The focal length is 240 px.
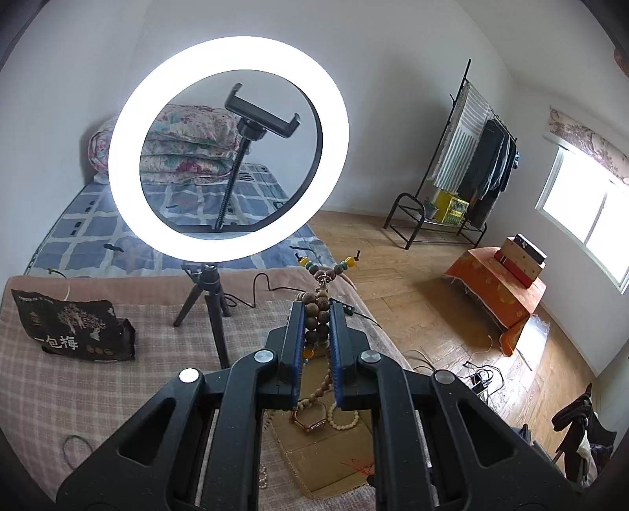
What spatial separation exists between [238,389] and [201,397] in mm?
15

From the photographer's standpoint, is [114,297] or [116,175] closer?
[116,175]

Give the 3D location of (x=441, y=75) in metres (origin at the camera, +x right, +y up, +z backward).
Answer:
(1.124, 1.533, -1.528)

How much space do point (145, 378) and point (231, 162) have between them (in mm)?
926

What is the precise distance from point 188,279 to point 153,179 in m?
0.65

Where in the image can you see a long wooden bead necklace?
(317,320)

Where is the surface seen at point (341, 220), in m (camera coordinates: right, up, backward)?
(0.208, 0.213, -1.908)

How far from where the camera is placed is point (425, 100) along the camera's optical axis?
1654 mm

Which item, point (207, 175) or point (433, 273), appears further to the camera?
point (433, 273)

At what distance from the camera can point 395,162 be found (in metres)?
1.94

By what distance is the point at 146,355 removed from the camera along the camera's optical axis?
318 mm

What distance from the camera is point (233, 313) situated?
477mm

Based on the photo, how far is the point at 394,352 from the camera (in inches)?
20.49

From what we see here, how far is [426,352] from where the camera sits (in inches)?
38.16

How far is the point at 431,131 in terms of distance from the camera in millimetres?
1872

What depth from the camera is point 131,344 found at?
0.30 metres

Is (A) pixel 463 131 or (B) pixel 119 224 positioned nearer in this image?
(B) pixel 119 224

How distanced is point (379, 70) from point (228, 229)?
1776 millimetres
